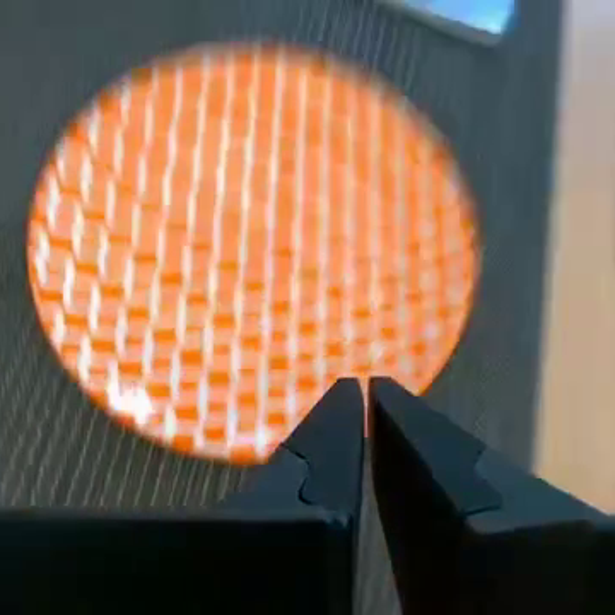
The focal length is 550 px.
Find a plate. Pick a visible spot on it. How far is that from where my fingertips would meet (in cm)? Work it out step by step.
Where the fingertips would meet: pixel (351, 410), depth ≈ 11.0 cm
Plate: pixel (260, 240), depth ≈ 28.7 cm
Ahead = object depth - fingertip depth = 28.7 - 11.0 = 17.7 cm
Right of the fingertips ≈ -3.1 cm
Down from the fingertips ≈ -5.7 cm
Distance = √(ahead² + right² + down²) = √(17.7² + (-3.1)² + (-5.7)²) = 18.9 cm
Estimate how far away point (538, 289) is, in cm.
30.7
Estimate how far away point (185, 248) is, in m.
0.278
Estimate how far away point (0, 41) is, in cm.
31.0
